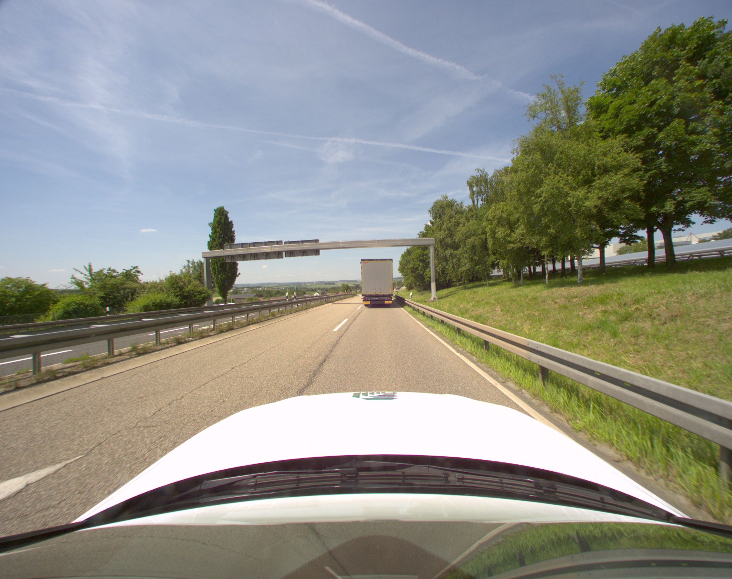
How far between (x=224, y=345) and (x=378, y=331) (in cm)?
496

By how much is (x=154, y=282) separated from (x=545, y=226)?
32280 mm

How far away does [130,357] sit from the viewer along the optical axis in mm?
6197

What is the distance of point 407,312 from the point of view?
18.0 meters

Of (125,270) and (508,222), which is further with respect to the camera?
(125,270)

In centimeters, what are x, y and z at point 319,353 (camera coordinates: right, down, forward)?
(-127, 158, 671)

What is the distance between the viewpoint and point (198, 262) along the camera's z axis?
36816 millimetres

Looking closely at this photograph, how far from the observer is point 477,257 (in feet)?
84.8

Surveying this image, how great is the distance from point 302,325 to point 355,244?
57.2ft

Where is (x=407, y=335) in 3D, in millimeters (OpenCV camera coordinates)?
(1186, 1548, 9014)

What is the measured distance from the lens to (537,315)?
11.3m

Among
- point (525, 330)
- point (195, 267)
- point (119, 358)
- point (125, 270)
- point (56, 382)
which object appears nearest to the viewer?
point (56, 382)

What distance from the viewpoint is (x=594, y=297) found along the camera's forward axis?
10789mm

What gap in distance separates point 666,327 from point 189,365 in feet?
36.0

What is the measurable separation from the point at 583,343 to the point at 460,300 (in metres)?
14.2

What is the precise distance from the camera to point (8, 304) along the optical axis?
19599mm

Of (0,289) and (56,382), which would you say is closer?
(56,382)

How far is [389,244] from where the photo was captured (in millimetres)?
28290

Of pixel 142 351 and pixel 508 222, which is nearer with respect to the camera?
pixel 142 351

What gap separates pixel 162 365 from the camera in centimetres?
591

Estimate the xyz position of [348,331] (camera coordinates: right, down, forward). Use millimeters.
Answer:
(-842, 1598, 10256)

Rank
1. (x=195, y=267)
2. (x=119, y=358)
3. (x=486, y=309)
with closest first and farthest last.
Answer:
(x=119, y=358) → (x=486, y=309) → (x=195, y=267)

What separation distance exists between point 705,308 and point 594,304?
3475mm
